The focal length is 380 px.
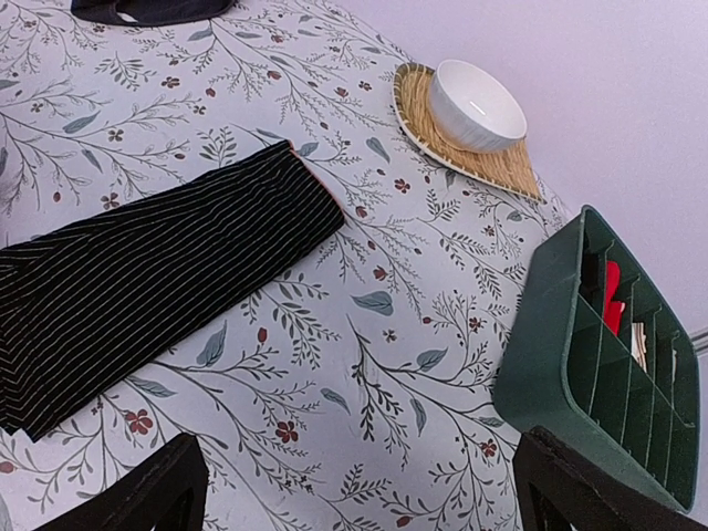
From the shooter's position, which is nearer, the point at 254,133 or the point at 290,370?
the point at 290,370

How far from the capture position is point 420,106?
1.273ft

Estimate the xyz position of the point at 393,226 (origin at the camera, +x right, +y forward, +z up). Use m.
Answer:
(0.032, 0.318, 0.031)

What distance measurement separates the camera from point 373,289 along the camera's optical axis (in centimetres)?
28.1

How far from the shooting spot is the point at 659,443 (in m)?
0.286

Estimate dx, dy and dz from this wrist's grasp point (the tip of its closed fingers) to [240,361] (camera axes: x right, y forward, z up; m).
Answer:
(-0.071, 0.124, -0.008)

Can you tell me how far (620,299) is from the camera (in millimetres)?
350

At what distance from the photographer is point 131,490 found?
2.39 inches

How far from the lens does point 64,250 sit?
179 mm

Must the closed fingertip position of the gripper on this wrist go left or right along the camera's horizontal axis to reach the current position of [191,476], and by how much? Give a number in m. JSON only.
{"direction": "left", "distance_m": 0.048}

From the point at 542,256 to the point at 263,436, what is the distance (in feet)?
1.041

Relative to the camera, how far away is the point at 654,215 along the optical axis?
0.411 metres

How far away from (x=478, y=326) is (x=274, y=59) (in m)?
0.336

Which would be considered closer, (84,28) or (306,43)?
(84,28)

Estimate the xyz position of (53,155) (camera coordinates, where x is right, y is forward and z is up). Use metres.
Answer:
(-0.225, 0.210, 0.080)

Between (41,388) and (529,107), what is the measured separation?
0.564 metres

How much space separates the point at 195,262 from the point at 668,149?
53.7 cm

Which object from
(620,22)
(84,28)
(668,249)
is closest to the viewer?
(84,28)

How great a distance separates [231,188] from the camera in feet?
0.791

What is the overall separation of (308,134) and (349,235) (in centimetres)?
10.5

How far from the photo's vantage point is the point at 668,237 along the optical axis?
1.356ft

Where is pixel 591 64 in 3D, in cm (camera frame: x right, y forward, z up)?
(28.8, 35.4, 24.2)

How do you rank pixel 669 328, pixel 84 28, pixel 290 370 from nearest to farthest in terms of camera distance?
pixel 290 370 → pixel 84 28 → pixel 669 328

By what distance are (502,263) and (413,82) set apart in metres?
0.227

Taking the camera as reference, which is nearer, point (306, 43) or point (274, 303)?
point (274, 303)

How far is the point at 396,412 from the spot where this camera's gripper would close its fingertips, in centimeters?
16.2

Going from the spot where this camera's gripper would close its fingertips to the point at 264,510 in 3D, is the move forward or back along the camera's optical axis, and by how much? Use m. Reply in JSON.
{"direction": "forward", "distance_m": 0.089}
